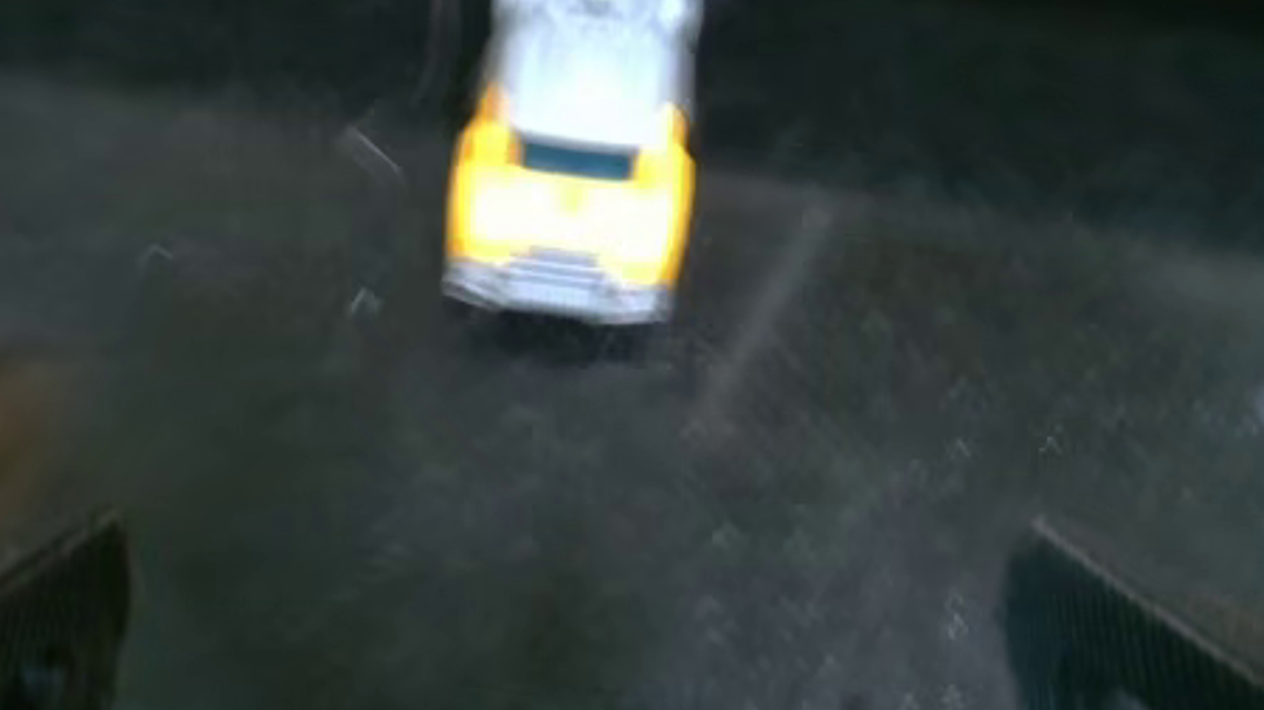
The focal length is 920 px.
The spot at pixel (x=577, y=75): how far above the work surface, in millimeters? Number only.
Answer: 65
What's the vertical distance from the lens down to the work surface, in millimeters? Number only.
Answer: 231
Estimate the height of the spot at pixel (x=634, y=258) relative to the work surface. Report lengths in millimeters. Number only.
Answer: 38
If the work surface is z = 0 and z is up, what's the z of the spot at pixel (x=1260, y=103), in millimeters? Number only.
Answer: 0
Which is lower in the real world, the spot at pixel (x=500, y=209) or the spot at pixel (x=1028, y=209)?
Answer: spot at pixel (x=1028, y=209)
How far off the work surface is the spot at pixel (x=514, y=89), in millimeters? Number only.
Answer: 60
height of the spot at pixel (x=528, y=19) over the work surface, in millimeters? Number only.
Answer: 65
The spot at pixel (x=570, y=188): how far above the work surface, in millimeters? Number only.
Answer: 47
